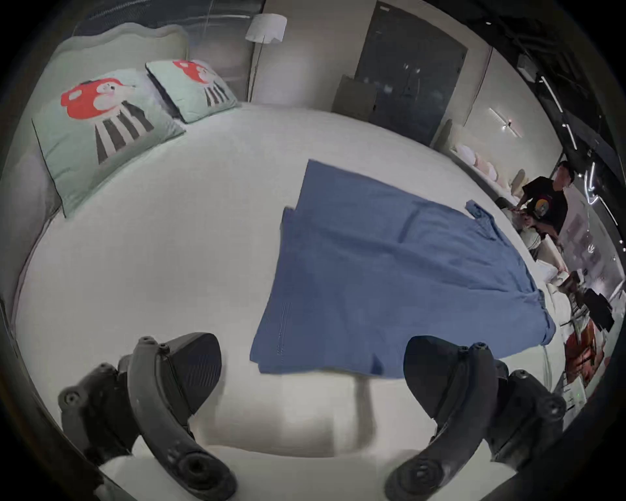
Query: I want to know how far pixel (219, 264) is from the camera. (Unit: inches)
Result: About 6.4 in.
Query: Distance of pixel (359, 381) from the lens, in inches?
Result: About 4.6 in.
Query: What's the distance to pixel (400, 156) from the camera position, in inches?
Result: About 21.6 in.
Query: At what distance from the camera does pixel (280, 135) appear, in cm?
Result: About 43.7 cm.
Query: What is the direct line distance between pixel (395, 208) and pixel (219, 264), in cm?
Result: About 27.4 cm.
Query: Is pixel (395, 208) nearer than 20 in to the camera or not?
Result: Yes.
